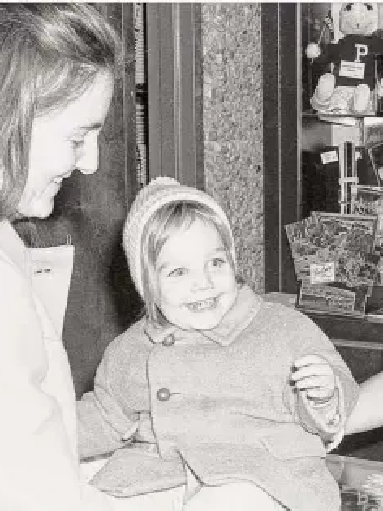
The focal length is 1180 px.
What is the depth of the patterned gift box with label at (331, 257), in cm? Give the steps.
Edges: (331, 213), (332, 313)
Real span ≈ 31.1 cm
Span in pixels = √((332 - 331)² + (313 - 213)²) = 100 px
Distance = focal length × real span / span in pixels = 1180 × 31.1 / 100 = 367.0 cm
